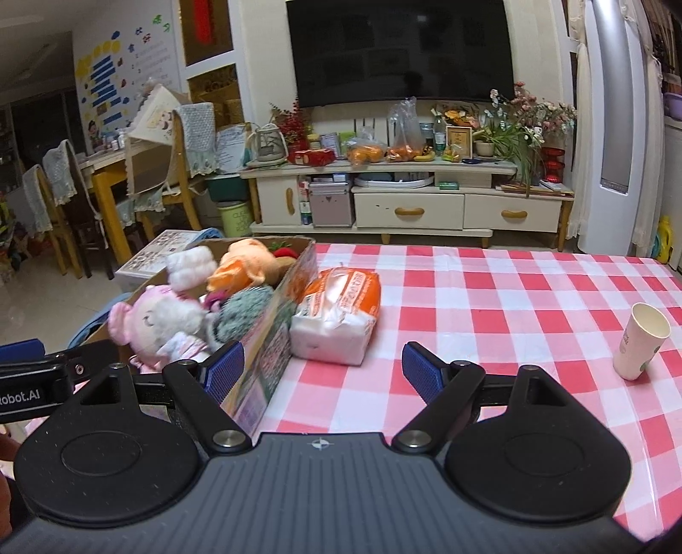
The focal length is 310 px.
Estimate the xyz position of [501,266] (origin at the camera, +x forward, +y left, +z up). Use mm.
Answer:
(486, -308, 7)

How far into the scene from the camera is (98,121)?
6.685ft

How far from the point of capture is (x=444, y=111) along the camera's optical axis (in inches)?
53.08

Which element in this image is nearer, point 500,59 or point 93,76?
point 500,59

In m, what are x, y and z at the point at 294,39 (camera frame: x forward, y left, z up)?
(1.326, 0.145, 1.191)

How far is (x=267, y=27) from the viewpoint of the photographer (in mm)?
1362

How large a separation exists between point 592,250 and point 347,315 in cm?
146.7

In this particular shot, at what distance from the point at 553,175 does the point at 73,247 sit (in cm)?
289.5

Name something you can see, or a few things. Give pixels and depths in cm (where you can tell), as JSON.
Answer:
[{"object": "checked counter", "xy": [489, 307], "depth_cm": 39.8}, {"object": "paper cup", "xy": [642, 341]}, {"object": "orange-and-white packet", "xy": [336, 315], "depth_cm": 32.9}]

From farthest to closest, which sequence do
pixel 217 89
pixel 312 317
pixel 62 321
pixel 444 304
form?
pixel 217 89 → pixel 62 321 → pixel 444 304 → pixel 312 317

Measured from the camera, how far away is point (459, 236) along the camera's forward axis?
4.655 ft

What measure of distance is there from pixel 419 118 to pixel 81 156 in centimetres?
288.6

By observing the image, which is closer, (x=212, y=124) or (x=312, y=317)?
(x=312, y=317)

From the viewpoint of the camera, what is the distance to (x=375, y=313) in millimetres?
358

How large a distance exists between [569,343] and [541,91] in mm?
1522

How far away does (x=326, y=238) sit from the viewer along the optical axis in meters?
1.63

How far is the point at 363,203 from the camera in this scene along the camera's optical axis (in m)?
1.41

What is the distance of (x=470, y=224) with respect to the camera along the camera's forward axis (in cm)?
131.9
